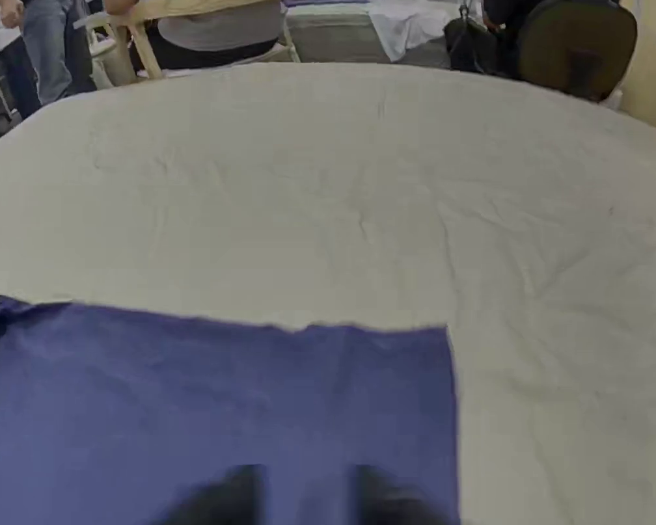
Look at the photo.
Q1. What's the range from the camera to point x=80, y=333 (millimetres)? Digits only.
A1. 258

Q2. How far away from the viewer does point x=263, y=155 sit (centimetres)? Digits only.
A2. 44.7

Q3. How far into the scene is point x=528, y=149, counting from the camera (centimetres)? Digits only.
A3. 46.2

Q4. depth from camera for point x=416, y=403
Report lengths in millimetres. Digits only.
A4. 215

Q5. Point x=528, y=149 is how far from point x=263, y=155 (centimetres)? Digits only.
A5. 36.1

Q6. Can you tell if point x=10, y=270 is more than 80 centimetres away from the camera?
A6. No.

